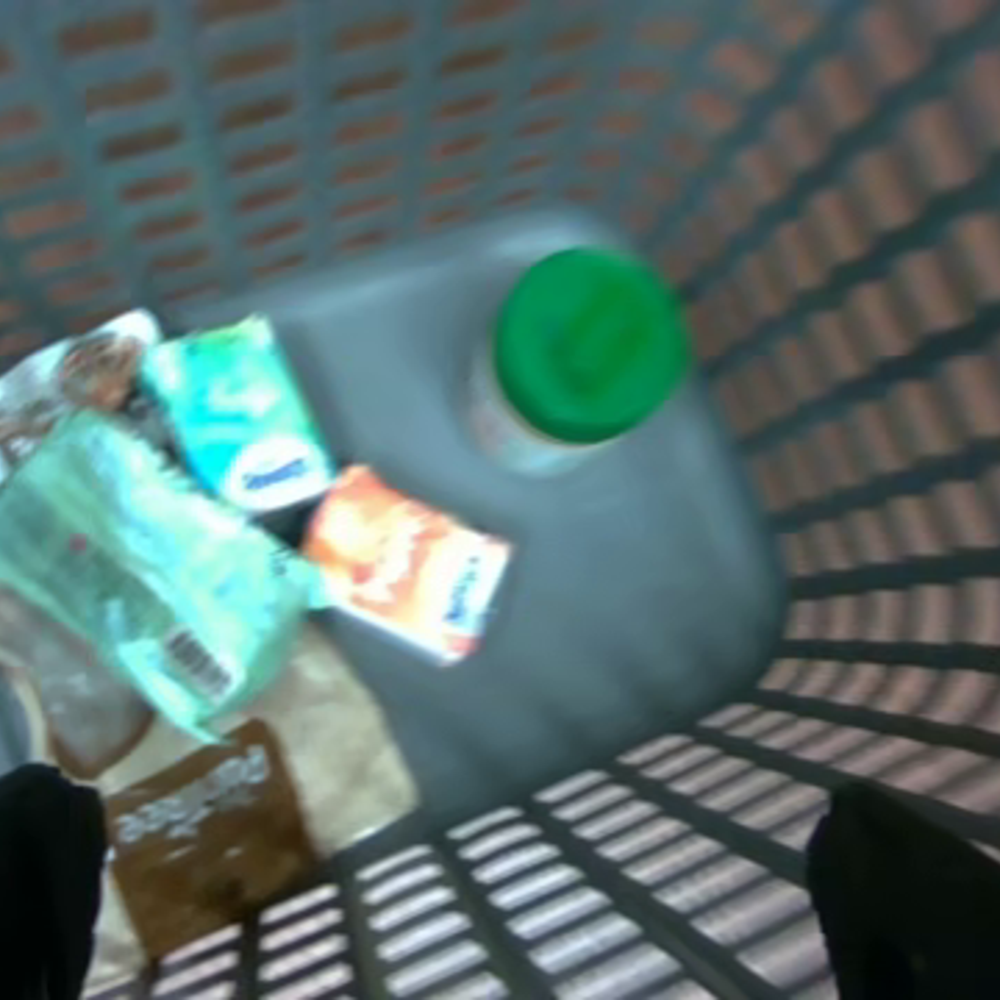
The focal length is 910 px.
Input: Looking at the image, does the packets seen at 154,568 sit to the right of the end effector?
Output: No
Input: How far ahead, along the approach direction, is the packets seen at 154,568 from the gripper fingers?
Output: Approximately 19.4 cm
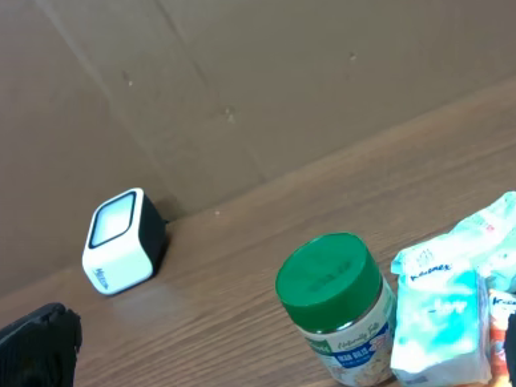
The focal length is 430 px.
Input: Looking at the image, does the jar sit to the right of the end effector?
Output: Yes
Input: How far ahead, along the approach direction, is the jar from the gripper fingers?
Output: Approximately 12.4 cm
